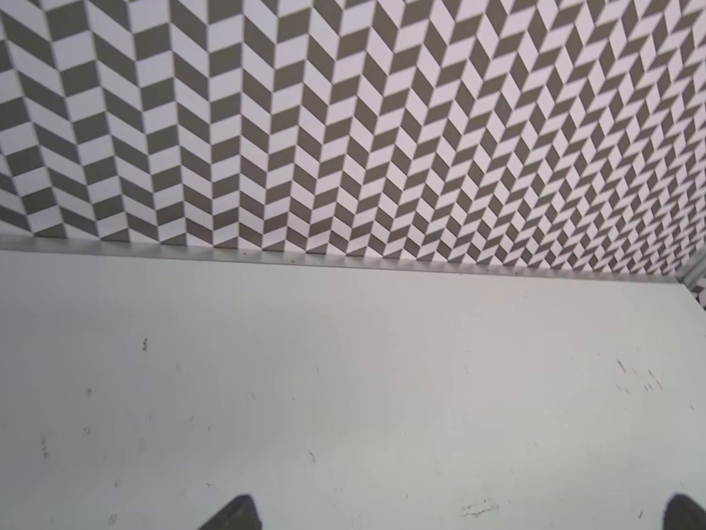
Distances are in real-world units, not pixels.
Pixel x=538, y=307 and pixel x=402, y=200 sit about 24.4 centimetres from each other.
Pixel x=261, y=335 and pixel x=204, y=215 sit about 15.0 centimetres from each other.
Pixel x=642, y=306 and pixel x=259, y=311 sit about 59.8 centimetres from each other.
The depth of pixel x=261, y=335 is 43.6 centimetres.
